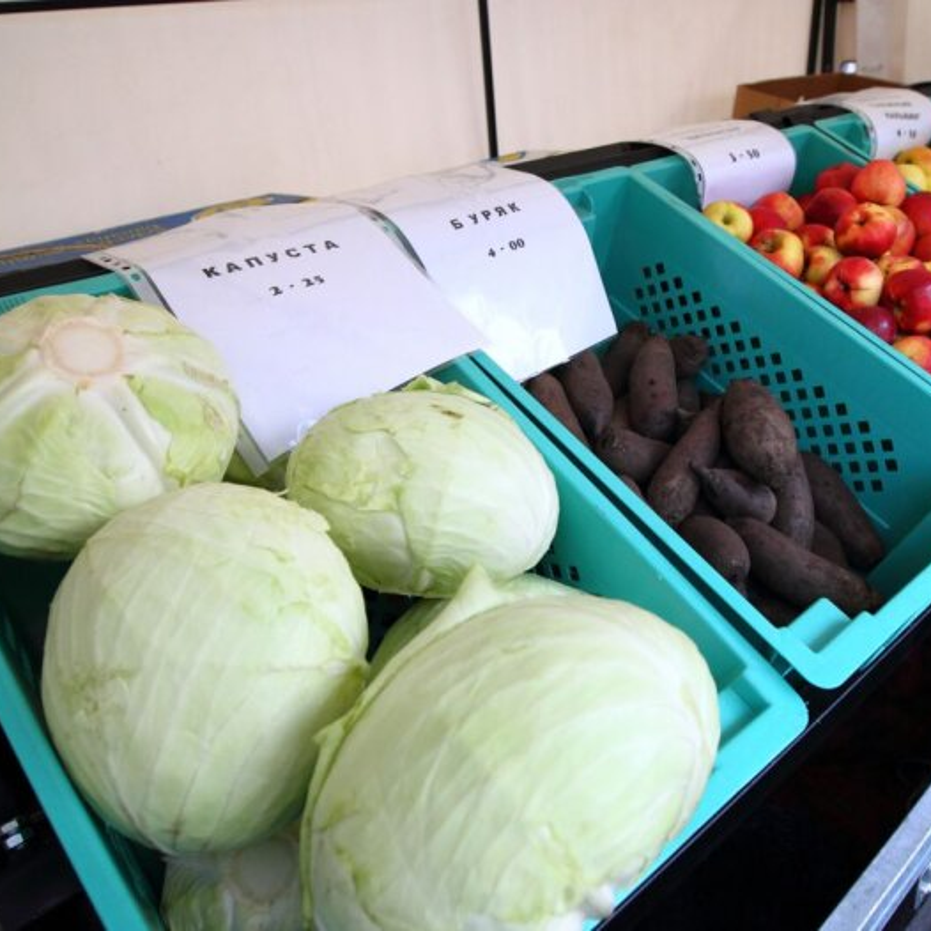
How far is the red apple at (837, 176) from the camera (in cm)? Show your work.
Opposite edges: (814, 187), (860, 169)
True size ≈ 10.9 cm
Apparent size = √((860 − 814)² + (187 − 169)²) = 49 px
Focal length ≈ 830 px
Distance from the camera = focal length × true size ÷ apparent size = 830 × 10.9 ÷ 49 = 184.6 cm
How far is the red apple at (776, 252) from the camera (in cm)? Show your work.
Opposite edges: (754, 236), (804, 270)
True size ≈ 12.0 cm
Apparent size = √((804 − 754)² + (270 − 236)²) = 60 px
Distance from the camera = focal length × true size ÷ apparent size = 830 × 12.0 ÷ 60 = 166.0 cm
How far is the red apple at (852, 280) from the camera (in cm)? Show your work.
Opposite edges: (820, 286), (883, 286)
True size ≈ 12.1 cm
Apparent size = 883 − 820 = 63 px
Distance from the camera = focal length × true size ÷ apparent size = 830 × 12.1 ÷ 63 = 159.4 cm
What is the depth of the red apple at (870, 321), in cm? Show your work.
Opposite edges: (849, 310), (893, 343)
True size ≈ 10.3 cm
Apparent size = √((893 − 849)² + (343 − 310)²) = 55 px
Distance from the camera = focal length × true size ÷ apparent size = 830 × 10.3 ÷ 55 = 155.4 cm
